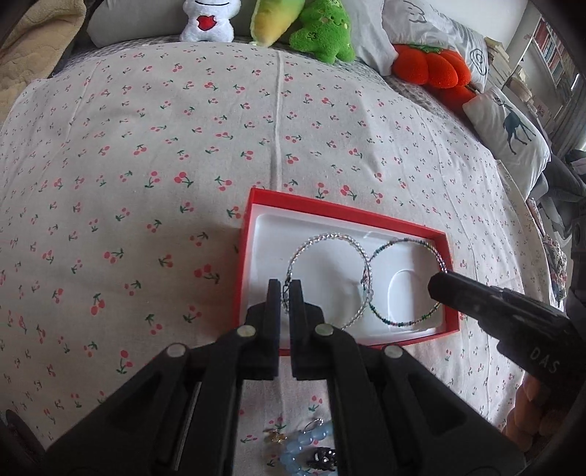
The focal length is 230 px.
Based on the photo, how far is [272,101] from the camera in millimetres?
251

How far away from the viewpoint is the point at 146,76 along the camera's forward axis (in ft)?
0.68

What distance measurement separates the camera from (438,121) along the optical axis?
15.15 inches

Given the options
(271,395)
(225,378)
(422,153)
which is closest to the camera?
(225,378)

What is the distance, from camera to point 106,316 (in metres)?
0.12

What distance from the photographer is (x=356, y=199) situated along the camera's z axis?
0.712ft

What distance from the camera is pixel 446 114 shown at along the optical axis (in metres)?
0.47

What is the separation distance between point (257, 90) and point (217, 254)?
216 mm

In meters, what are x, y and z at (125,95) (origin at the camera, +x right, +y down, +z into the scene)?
(-0.206, -0.177, 0.200)

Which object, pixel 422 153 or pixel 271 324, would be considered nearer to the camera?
pixel 271 324

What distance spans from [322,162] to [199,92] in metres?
0.17

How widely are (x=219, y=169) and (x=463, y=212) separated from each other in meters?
0.38

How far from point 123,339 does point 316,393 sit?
5.69 inches

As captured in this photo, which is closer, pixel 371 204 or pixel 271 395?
pixel 271 395

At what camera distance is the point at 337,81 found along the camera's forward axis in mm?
286

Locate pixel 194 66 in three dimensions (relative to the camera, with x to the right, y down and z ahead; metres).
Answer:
(-0.121, -0.223, 0.229)

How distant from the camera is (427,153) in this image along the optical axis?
0.31m

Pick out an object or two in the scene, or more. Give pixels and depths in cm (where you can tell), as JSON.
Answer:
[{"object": "clear bead bracelet", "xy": [330, 238]}, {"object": "dark charm", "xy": [322, 458]}, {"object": "red box", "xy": [253, 234], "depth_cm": 13.4}, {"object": "dark multicolour bead bracelet", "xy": [403, 322]}]
